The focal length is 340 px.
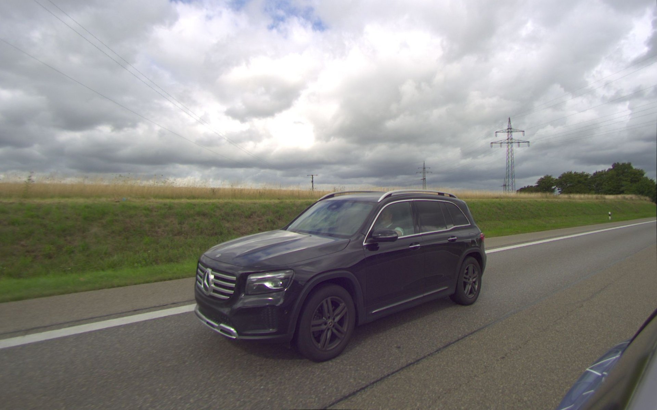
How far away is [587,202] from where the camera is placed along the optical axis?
138ft

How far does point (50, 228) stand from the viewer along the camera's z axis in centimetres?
828

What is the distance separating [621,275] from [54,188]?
53.2ft

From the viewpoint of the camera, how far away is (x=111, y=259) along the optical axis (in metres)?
8.18

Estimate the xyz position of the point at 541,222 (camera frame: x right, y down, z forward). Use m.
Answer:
(16.54, 1.56, 25.83)

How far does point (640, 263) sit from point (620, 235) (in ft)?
31.6

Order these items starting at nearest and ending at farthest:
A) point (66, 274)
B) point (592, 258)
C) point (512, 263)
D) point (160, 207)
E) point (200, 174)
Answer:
point (66, 274) < point (512, 263) < point (592, 258) < point (160, 207) < point (200, 174)

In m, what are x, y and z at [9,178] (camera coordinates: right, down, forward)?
(-9.97, -0.67, 10.75)

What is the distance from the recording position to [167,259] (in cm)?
885

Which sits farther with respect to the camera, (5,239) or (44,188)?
(44,188)

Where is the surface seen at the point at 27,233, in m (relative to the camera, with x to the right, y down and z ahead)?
(-6.91, 0.73, 7.91)

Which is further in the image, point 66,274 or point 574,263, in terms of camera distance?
point 574,263

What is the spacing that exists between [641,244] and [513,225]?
31.5 feet

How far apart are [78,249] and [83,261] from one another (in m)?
0.59

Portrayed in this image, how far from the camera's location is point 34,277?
21.6 feet

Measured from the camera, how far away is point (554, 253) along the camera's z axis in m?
9.99

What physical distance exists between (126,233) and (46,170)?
22.6ft

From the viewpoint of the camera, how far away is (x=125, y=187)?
13.1m

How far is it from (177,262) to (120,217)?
7.34ft

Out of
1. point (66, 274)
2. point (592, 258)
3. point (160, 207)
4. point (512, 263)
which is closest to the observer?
point (66, 274)

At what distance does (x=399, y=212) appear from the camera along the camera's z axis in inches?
166

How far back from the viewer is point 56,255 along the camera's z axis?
7.80 meters

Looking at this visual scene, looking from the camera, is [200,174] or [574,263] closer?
[574,263]
